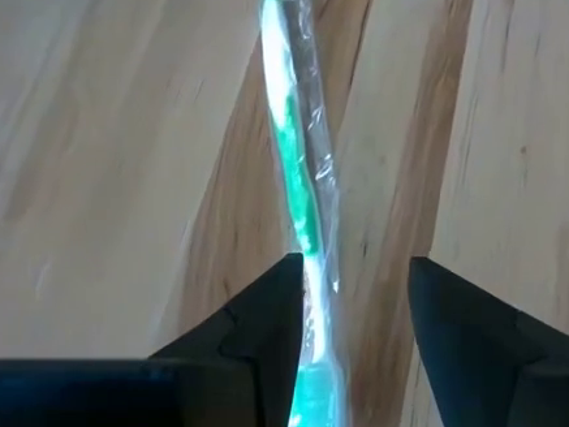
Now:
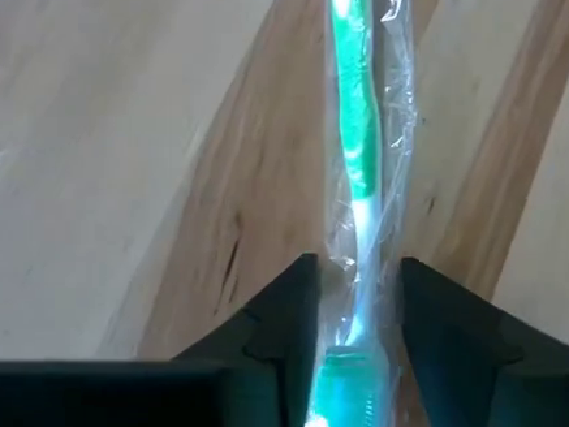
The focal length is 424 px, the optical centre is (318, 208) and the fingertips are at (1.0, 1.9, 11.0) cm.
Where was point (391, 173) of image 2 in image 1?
[327, 235]
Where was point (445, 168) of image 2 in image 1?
[370, 222]
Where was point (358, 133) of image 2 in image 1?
[302, 210]
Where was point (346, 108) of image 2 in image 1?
[291, 193]
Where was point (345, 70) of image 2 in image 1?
[288, 166]
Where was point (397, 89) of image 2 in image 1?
[324, 176]
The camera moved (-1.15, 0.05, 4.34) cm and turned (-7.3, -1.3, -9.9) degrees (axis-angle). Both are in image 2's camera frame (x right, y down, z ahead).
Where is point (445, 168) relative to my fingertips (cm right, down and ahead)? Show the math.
In image 1: (370, 222)
Lens distortion: small
Corrected for the turn = (370, 222) rotated by (7.3, 1.3, 9.9) degrees = (381, 178)
Parallax in x = 381 - 445 = -64 px
Pixels from centre = 381 - 318 = 63 px
Depth = (focal length · move right - pixels from centre · move ahead) / parallax = (424 · (-1.15) - 63 · 4.34) / (-64) = (-487.6 - 273.42) / (-64) = -761.02 / (-64) = 11.9 cm
Right of the camera = (x - centre x) · depth / focal length = (445 - 318) · 11.9 / 424 = 3.6 cm
Down from the camera = (y - centre y) · depth / focal length = (168 - 208) · 11.9 / 424 = -1.1 cm
Offset = (right, down, depth) - fingertips = (3.6, -1.1, 11.9) - (1.0, 1.9, 11.0) = (2.6, -3.0, 0.9) cm
Would closing now pinch that exact spot? no
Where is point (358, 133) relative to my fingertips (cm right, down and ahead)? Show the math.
In image 1: (302, 210)
Lens distortion: small
Corrected for the turn = (302, 210) rotated by (7.3, 1.3, 9.9) degrees = (316, 154)
Parallax in x = 316 - 358 = -42 px
Pixels from centre = 316 - 318 = -2 px
Depth = (focal length · move right - pixels from centre · move ahead) / parallax = (424 · (-1.15) - (-2) · 4.34) / (-42) = (-487.6 - (-8.68)) / (-42) = -478.92 / (-42) = 11.4 cm
Right of the camera = (x - centre x) · depth / focal length = (358 - 318) · 11.4 / 424 = 1.1 cm
Down from the camera = (y - centre y) · depth / focal length = (133 - 208) · 11.4 / 424 = -2.0 cm
Offset = (right, down, depth) - fingertips = (1.1, -2.0, 11.4) - (1.0, 1.9, 11.0) = (0.1, -3.9, 0.4) cm
Would closing now pinch that exact spot? no
